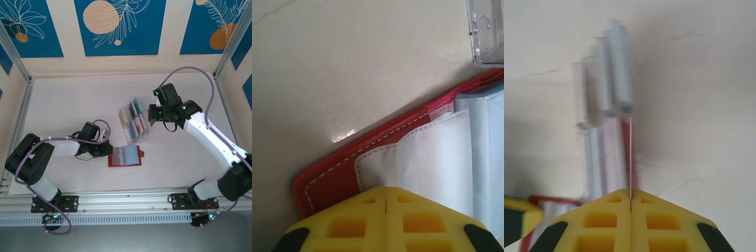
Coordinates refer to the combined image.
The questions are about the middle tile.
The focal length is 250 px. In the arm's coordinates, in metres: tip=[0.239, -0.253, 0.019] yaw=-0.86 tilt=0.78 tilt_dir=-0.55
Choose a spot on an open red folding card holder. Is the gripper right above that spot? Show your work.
Open red folding card holder: at (337, 167)
Going straight down, the gripper lands at: (378, 194)
Offset right in the picture ≈ -0.019 m
Offset up in the picture ≈ 0.019 m
Picture right, in the arm's axes = (cos(yaw), sin(yaw)) = (cos(-0.86), sin(-0.86)) = (0.652, -0.758)
Picture up, in the arm's axes = (-sin(yaw), cos(yaw)) = (0.758, 0.652)
Move = offset right × picture right + offset up × picture up = -0.019 × (0.652, -0.758) + 0.019 × (0.758, 0.652) = (0.002, 0.027) m
New position = tip + move = (0.239, -0.253) + (0.002, 0.027) = (0.241, -0.226) m
Length of the move = √(0.002² + 0.027²) = 0.027 m
Lined up (within 0.02 m)? 0.027 ≥ 0.02, so no
